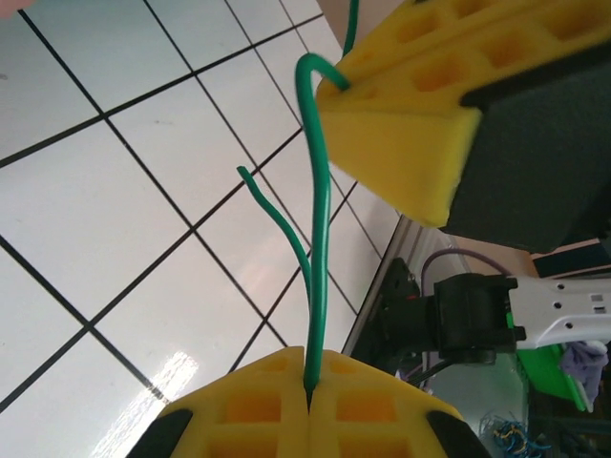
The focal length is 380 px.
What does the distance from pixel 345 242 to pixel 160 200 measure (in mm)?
229

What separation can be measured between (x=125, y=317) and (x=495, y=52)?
0.243 meters

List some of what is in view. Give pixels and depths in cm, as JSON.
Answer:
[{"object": "tabletop", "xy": [115, 219], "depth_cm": 24.9}]

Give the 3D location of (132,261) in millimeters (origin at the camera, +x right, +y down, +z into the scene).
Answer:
(-115, 21, 252)

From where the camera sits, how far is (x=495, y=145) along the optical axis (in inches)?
2.75

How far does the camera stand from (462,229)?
0.089 metres

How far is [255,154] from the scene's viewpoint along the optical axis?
0.364 meters

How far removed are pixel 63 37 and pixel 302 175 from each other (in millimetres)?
237

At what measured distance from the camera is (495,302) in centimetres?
35.7

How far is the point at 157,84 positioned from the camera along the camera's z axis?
297 mm

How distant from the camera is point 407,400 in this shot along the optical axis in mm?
67

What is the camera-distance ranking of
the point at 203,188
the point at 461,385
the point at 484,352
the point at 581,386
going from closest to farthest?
the point at 203,188, the point at 484,352, the point at 461,385, the point at 581,386

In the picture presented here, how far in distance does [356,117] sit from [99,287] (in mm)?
212

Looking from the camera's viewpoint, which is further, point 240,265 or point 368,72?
point 240,265

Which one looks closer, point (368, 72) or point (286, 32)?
point (368, 72)

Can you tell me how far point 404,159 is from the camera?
0.081 metres

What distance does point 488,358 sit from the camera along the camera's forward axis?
355 mm

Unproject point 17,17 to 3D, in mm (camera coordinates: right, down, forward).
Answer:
(-177, -132, 232)
